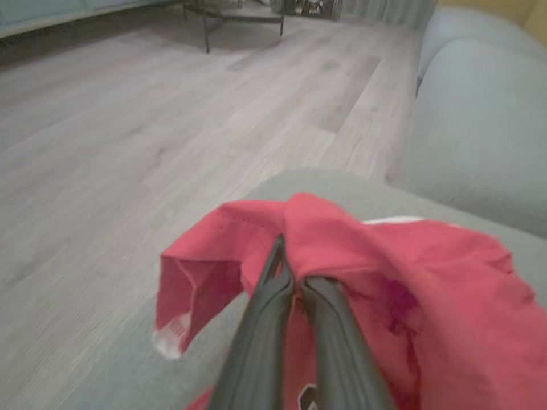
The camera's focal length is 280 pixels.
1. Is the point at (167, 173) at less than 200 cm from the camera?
Yes
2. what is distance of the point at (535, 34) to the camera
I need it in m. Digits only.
1.561
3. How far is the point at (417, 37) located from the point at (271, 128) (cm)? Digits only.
235.6
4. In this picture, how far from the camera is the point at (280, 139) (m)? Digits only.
1.094
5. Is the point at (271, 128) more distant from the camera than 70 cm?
Yes
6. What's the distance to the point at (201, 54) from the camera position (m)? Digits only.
1.672
